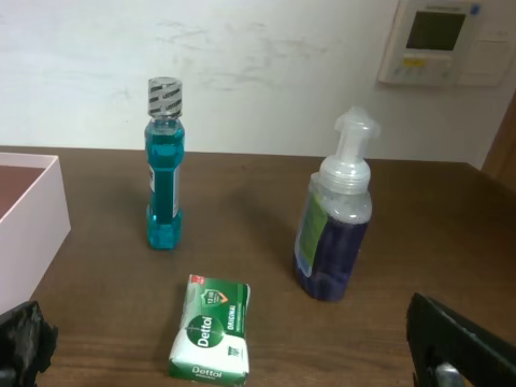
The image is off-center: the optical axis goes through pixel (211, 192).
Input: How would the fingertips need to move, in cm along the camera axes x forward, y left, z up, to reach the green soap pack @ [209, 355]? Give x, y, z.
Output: (14.8, 0.2, -7.9)
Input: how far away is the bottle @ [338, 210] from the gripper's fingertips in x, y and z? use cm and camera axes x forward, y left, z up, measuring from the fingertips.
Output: (20.0, -10.7, 2.0)
